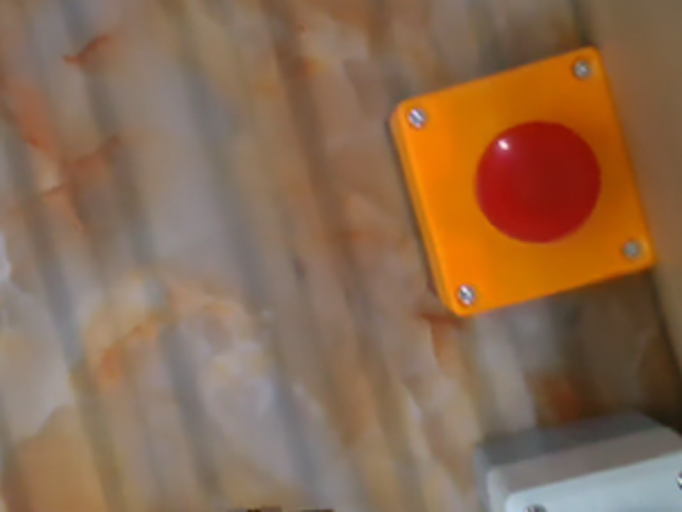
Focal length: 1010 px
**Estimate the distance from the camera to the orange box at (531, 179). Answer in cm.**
33.2

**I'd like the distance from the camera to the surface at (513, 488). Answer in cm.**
35.6

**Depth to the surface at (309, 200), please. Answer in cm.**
41.5

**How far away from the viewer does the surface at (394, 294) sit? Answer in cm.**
41.8

